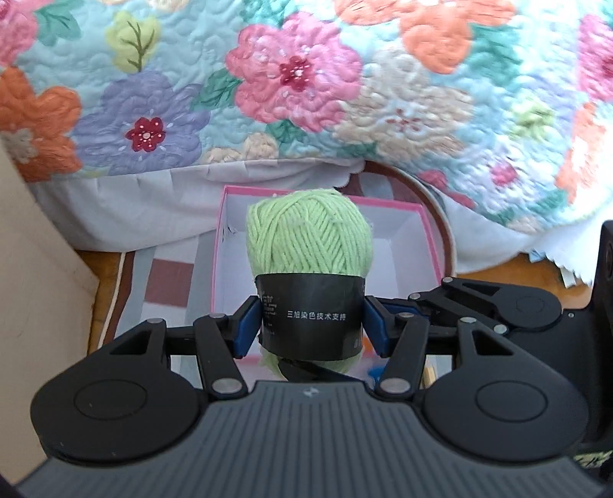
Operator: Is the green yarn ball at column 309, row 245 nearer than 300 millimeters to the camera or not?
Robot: Yes.
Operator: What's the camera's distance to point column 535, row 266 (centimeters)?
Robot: Approx. 59.0 centimeters.
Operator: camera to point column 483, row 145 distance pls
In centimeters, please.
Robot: Approx. 28.3 centimeters.
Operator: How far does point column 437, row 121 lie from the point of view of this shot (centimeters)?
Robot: Approx. 26.8 centimeters.
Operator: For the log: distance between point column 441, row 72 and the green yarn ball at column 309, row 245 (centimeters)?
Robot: Approx. 21.1 centimeters.
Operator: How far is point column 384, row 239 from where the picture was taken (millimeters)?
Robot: Approx. 475 millimeters.
